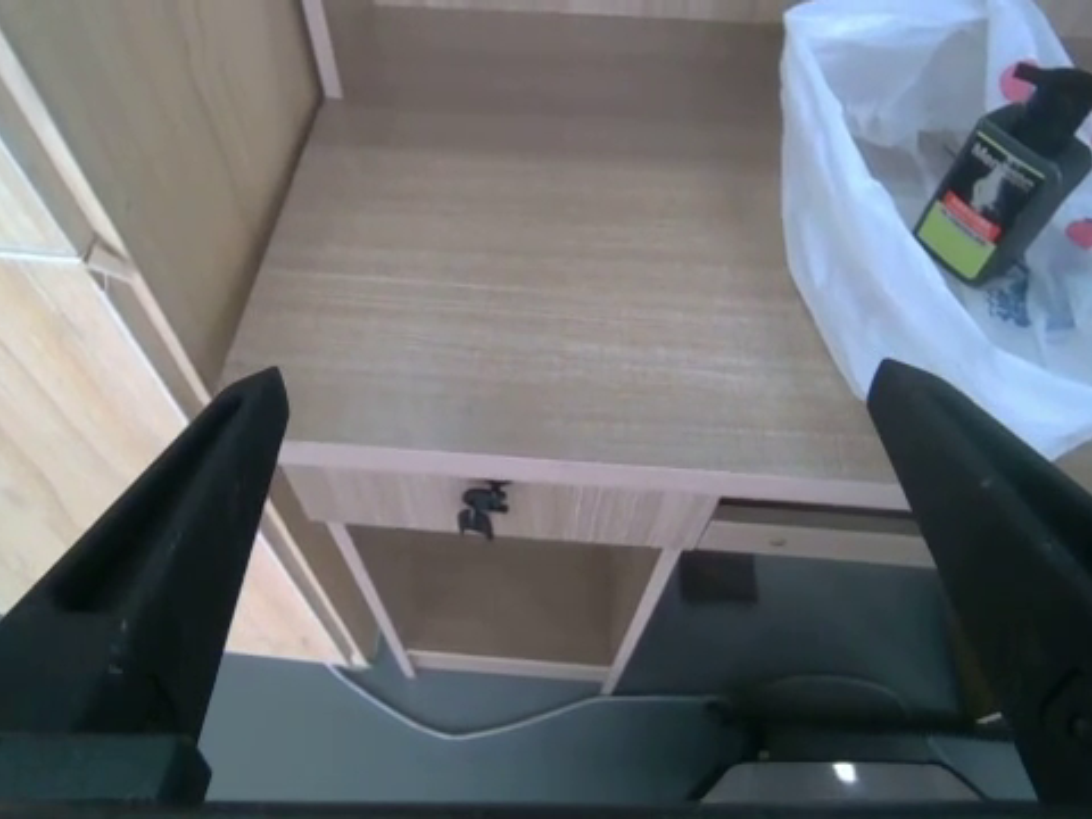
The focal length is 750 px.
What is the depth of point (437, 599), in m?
0.952
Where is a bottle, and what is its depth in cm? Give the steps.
Position in the image: (1022, 160)
Endpoints: (970, 137), (1061, 201)
Span in pixels = sqrt((1061 - 970)**2 + (201 - 137)**2) = 111 px
Actual span ~ 6.2 cm
Distance = focal length * actual span / span in pixels = 750 * 6.2 / 111 = 41.9 cm
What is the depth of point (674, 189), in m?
0.537
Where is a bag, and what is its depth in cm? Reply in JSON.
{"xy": [1047, 342], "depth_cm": 45.5}
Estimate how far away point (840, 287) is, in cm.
42.0
